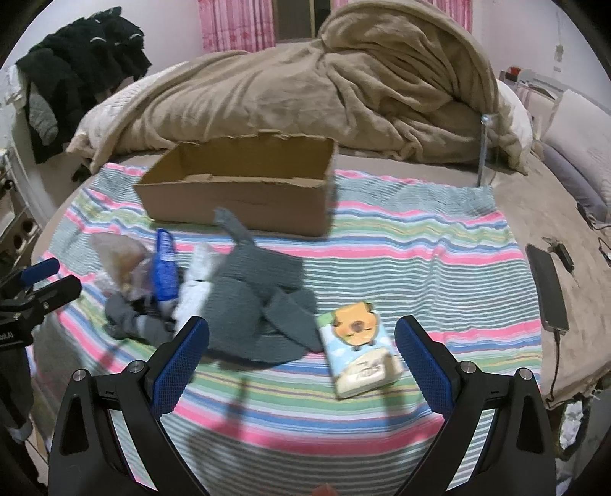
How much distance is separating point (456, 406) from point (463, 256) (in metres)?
0.238

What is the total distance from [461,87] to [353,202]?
1.367 feet

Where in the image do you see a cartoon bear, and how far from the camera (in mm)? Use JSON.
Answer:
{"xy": [359, 351], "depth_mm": 143}

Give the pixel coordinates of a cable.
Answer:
[558, 351]

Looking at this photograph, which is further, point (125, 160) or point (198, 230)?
point (125, 160)

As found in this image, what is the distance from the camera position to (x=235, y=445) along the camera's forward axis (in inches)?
4.60

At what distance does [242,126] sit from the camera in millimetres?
463

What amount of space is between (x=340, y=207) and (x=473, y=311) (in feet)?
0.649

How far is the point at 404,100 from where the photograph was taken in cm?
36.9

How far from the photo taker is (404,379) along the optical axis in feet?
0.471

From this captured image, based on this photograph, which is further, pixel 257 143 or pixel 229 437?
pixel 257 143

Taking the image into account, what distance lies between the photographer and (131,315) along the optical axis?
0.557ft

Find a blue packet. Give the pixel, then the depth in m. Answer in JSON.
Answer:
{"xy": [165, 267], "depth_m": 0.170}

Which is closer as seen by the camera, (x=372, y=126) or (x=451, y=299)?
(x=451, y=299)

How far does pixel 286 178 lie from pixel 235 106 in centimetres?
26.7

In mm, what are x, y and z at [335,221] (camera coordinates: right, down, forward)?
(38, -33, 265)

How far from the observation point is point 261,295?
0.178m

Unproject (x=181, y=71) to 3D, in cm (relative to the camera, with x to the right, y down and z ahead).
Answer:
(-36.5, -54.7, 49.1)

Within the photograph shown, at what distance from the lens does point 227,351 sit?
0.477ft

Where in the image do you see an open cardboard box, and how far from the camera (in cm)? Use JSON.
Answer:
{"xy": [236, 198], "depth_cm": 22.9}

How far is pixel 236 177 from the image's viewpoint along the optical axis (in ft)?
1.135
